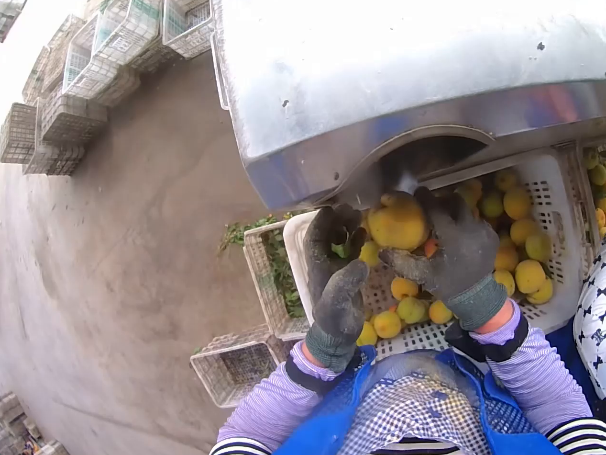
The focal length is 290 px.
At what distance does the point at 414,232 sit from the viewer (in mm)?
277

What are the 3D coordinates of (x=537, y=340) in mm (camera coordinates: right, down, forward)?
(266, 131, 238)

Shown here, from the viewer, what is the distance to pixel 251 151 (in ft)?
0.624

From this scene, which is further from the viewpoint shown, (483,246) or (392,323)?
(392,323)

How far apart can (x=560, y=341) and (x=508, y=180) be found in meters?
0.371

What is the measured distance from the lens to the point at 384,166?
38.5 cm

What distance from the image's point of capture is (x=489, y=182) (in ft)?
1.859

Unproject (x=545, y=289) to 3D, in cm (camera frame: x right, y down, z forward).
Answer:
(50.9, 13.0, 45.5)

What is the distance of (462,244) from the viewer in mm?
237

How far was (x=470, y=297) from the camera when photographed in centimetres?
24.6

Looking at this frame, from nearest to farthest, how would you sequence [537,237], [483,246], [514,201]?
1. [483,246]
2. [537,237]
3. [514,201]

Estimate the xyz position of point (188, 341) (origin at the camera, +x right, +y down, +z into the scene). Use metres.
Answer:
(-0.854, 0.796, 1.889)

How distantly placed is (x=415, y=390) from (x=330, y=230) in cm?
19.1

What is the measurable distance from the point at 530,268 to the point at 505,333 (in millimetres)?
323

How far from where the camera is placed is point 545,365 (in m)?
0.221

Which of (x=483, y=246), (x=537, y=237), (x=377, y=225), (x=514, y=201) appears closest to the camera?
(x=483, y=246)

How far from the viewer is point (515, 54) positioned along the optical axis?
0.143 m

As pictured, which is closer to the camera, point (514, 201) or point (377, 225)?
point (377, 225)

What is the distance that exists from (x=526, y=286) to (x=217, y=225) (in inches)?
59.77

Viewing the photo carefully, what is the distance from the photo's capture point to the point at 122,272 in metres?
1.844

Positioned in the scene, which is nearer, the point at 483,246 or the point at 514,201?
the point at 483,246

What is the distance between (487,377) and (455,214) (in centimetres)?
20.7

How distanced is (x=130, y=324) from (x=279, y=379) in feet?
6.548
